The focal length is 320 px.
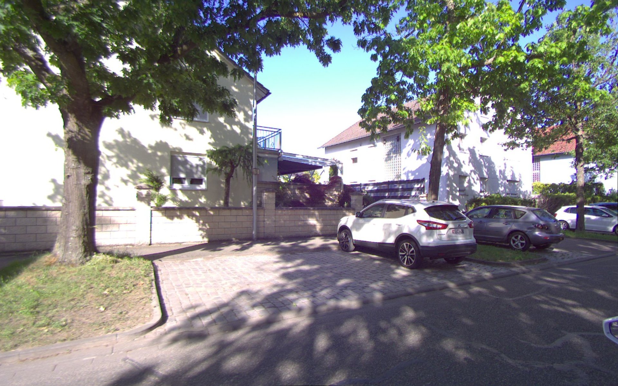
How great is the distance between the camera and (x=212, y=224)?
10501 millimetres

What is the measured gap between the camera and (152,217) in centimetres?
961

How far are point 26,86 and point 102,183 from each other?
677cm

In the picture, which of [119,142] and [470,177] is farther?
[470,177]

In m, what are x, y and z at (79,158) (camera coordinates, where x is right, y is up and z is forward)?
(-4.32, 0.66, 5.92)

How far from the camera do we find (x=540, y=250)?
10.2m

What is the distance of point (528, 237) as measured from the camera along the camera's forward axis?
10.2 metres

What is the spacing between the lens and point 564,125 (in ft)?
54.0

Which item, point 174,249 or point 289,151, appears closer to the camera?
point 174,249

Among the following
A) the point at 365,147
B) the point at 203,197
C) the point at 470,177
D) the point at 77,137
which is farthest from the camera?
the point at 365,147

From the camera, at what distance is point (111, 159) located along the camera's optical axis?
449 inches

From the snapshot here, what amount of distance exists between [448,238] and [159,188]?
9.98m

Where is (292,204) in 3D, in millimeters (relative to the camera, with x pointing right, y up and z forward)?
(-705, -330, 12014)

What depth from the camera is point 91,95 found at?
618 centimetres

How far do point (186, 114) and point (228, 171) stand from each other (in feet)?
18.4

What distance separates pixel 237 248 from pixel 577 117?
1414 centimetres

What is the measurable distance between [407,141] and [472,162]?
467 centimetres

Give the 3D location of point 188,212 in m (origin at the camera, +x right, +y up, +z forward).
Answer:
(-3.92, -0.52, 10.13)

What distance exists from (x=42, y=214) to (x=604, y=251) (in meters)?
16.9

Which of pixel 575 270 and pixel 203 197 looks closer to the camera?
pixel 575 270

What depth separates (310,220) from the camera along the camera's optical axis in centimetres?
1237

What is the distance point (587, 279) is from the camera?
6464mm

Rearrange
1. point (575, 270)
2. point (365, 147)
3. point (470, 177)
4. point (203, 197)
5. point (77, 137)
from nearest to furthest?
point (77, 137) < point (575, 270) < point (203, 197) < point (470, 177) < point (365, 147)
